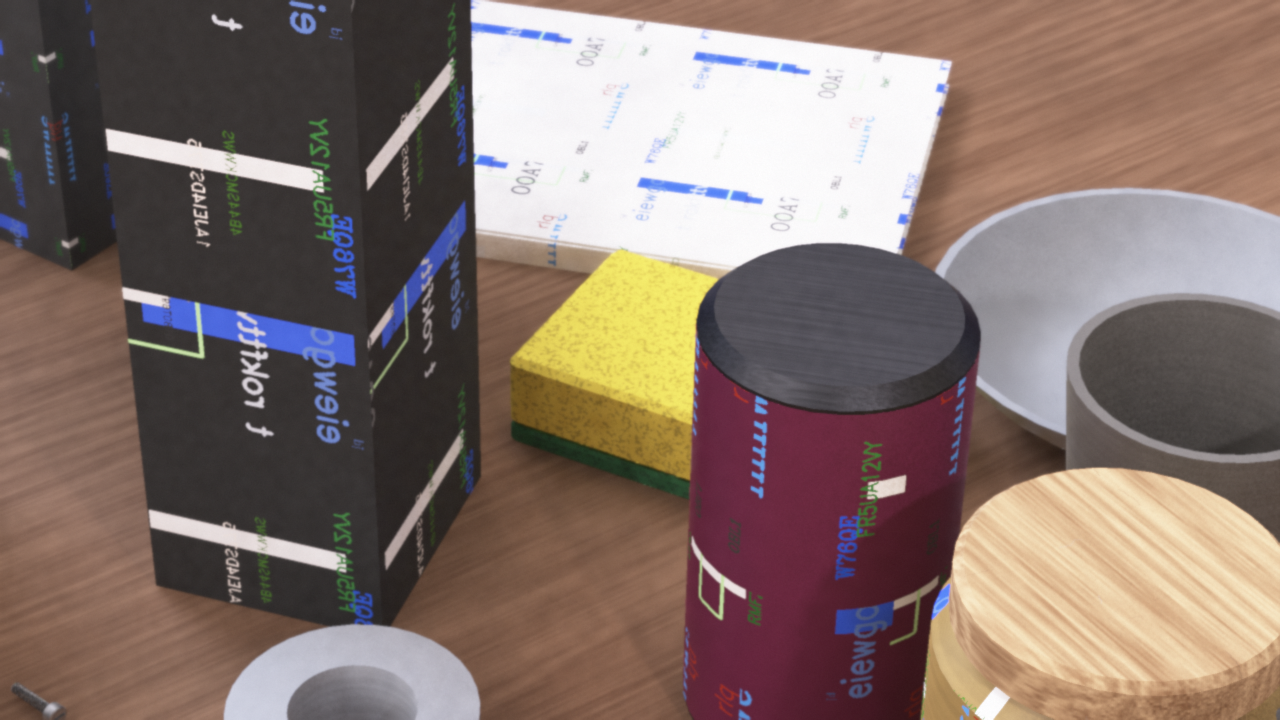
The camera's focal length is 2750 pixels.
- More than 60 inches between the camera and the bolt located at [39, 703]?
(A) Yes
(B) No
- (B) No
- How far apart, point to point, are the can located at [824, 482] and the bolt located at [39, 703]?
(A) 5.5 inches
(B) 8.5 inches
- (B) 8.5 inches
- Depth estimate for the surface at [845, 290], please.
(A) 52.5 inches
(B) 12.1 inches
(C) 25.2 inches
(D) 5.8 inches
- (C) 25.2 inches
- What distance separates the can located at [824, 482] from the camera?
(A) 51.6 inches
(B) 24.5 inches
(C) 108.8 inches
(D) 229.2 inches
- (B) 24.5 inches
- Given the surface at [244, 335] and the surface at [1171, 692], return the one farther from the camera.
(A) the surface at [1171, 692]
(B) the surface at [244, 335]
- (B) the surface at [244, 335]
